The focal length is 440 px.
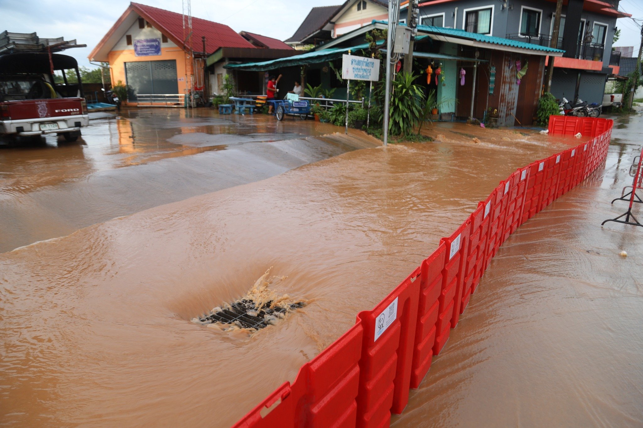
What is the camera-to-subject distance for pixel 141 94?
27.5 m

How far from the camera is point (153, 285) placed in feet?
15.4

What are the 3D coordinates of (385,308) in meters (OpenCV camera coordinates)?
(0.36, 0.53, 2.47)

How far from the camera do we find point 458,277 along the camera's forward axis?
408 cm

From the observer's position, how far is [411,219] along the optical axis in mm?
6957

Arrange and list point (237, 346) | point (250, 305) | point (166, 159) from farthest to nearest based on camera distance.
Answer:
point (166, 159) > point (250, 305) > point (237, 346)

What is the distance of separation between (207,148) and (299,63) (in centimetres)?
911

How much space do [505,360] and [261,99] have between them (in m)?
19.2

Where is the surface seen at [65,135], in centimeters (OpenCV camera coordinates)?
(-676, -207, 1157)

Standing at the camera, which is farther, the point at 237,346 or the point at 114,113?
the point at 114,113

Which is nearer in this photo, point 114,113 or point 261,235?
point 261,235

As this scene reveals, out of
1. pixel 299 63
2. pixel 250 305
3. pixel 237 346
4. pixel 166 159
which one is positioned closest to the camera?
pixel 237 346

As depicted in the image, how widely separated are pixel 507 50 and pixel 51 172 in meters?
18.0

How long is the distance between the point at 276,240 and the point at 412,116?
1044 cm

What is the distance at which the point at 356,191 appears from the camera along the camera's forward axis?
8492 millimetres

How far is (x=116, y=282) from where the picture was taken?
15.4 ft

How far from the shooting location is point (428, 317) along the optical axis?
333cm

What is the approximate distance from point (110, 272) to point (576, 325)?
4938 millimetres

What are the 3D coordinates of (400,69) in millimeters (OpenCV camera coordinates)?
(2848, -5221, 15797)

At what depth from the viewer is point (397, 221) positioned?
685 cm

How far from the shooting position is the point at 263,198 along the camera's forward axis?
780 cm

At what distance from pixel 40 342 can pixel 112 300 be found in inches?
31.6

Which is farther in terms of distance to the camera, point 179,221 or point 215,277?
point 179,221
